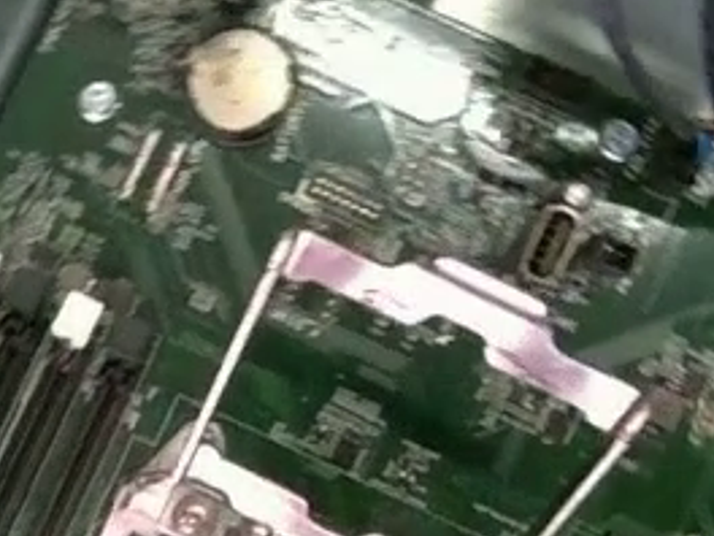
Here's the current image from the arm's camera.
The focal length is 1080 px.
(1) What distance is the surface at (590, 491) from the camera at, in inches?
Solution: 8 in
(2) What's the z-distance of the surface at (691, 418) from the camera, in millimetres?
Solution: 214 mm
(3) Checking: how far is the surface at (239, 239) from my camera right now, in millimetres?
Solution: 208 mm
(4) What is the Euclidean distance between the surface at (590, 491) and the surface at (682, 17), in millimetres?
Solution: 101 mm
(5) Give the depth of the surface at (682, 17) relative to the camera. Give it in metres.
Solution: 0.24 m
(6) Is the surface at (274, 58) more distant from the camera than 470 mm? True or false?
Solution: false
